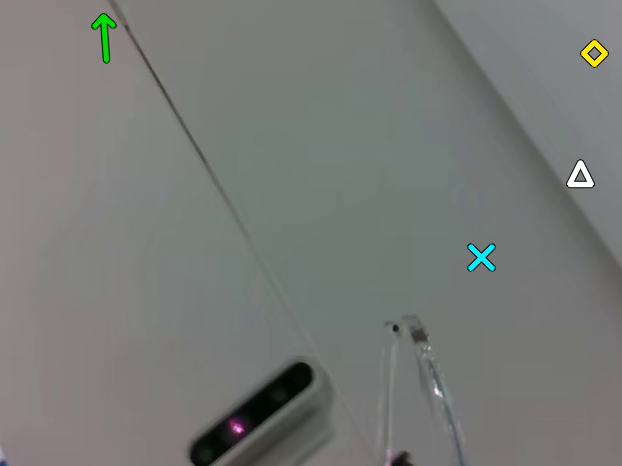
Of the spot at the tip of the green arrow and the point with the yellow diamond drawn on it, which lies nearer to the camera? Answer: the point with the yellow diamond drawn on it
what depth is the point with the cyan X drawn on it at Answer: about 0.783m
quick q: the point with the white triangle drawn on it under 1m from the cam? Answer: yep
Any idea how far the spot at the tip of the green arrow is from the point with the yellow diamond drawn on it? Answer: about 0.575m
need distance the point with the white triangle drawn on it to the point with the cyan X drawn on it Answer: about 0.145m
